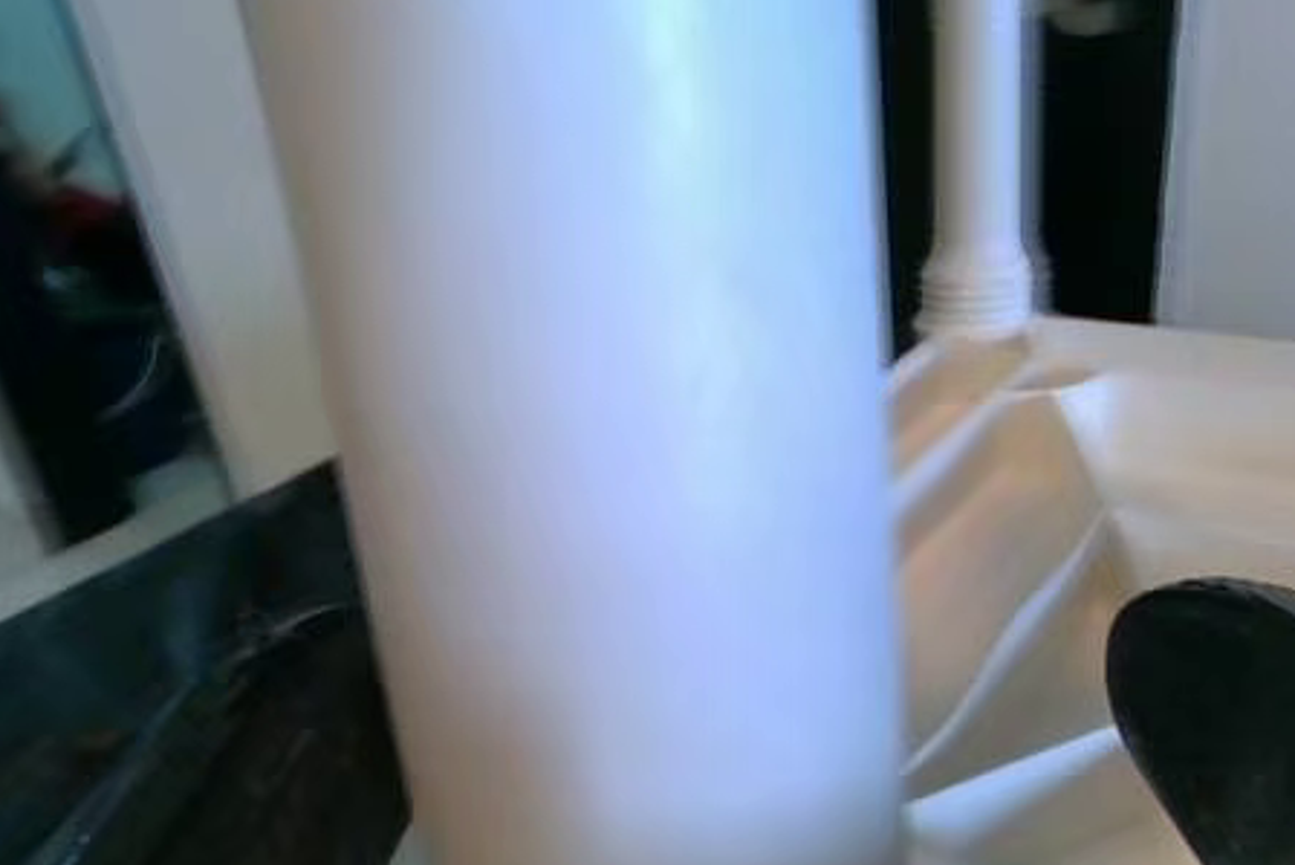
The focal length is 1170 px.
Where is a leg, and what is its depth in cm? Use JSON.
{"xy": [637, 487], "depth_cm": 6.8}
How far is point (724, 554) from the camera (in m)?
0.071
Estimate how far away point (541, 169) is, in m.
0.062
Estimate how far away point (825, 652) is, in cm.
7.6
